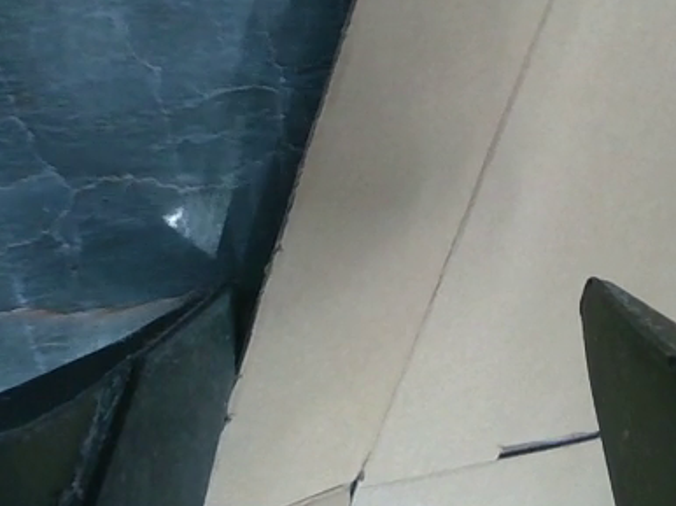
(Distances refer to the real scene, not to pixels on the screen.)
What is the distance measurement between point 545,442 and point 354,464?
0.086 m

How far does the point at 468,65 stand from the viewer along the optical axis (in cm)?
15.1

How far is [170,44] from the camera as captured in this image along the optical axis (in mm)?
123

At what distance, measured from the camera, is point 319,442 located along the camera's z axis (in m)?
0.187

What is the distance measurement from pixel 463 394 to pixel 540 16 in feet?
0.370

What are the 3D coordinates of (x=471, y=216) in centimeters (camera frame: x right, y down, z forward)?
(3.5, -1.0, 17.5)

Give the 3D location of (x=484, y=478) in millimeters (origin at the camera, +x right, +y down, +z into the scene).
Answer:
(51, 78, 237)

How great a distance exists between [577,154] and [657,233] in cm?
6.0

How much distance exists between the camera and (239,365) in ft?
0.531

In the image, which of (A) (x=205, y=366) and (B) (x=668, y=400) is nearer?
(B) (x=668, y=400)

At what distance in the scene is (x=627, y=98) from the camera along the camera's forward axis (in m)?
0.182

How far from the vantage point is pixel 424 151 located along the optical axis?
0.515 ft

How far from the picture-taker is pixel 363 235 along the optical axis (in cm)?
16.0

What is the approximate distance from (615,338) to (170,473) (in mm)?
77

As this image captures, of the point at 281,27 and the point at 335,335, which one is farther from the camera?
the point at 335,335

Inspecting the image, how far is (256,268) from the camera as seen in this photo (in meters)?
0.156

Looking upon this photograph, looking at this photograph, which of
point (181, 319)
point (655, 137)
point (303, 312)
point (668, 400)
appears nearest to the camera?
point (668, 400)

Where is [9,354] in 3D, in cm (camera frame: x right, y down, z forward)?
(-6.2, 1.9, 13.9)

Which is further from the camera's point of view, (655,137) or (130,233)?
(655,137)

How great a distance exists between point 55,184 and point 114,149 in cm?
1.2

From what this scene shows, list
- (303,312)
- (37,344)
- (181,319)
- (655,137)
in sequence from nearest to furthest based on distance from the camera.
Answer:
(181,319) → (37,344) → (303,312) → (655,137)

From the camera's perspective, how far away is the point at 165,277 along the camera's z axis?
0.480 ft
